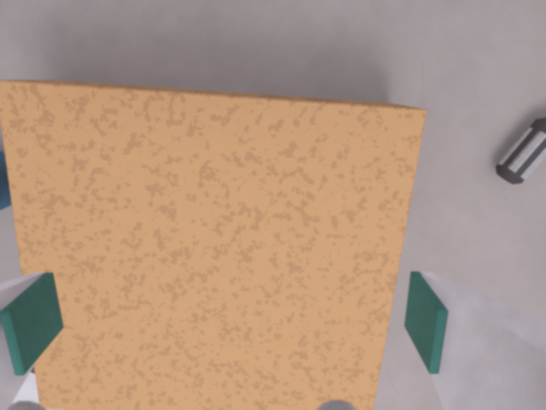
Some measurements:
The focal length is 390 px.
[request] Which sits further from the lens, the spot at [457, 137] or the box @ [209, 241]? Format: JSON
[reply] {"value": "spot at [457, 137]"}
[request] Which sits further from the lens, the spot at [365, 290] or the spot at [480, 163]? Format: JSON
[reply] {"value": "spot at [480, 163]"}
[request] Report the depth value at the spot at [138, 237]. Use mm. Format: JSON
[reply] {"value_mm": 204}
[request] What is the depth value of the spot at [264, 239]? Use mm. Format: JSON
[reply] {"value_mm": 206}
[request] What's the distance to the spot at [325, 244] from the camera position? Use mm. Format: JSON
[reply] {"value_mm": 208}
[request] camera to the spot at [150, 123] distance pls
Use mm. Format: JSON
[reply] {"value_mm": 187}
